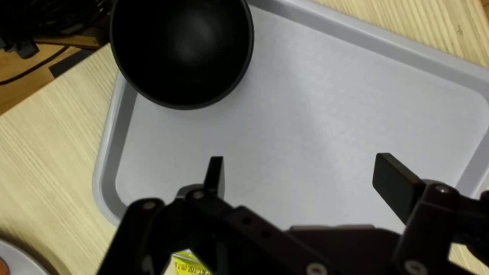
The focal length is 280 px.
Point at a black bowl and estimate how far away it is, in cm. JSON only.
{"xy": [183, 54], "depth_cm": 28.6}
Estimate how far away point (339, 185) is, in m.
0.327
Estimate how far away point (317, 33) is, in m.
0.289
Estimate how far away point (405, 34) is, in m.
0.290
